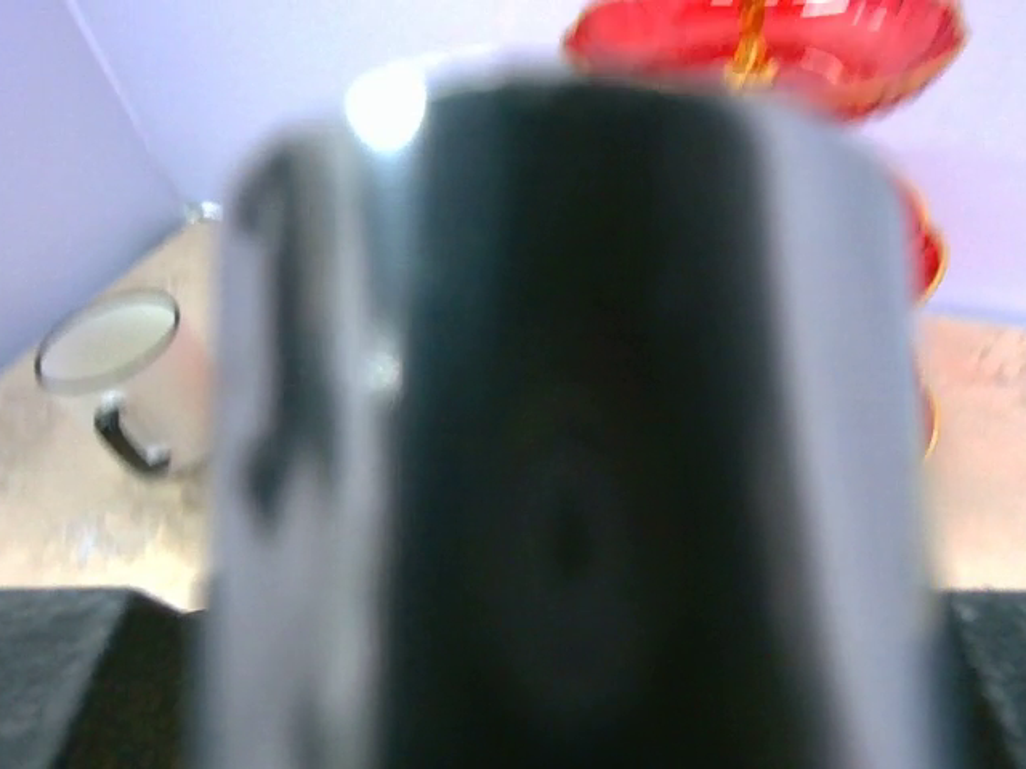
Measure the white mug at (121, 343) for me, longest side. A rough figure will do. -> It measures roughly 0.12 m.
Is the width of the white mug at (121, 343) above 0.13 m? Yes or no? -> No.
the depth at the white mug at (121, 343)? A rough figure will do. -> 0.47 m.
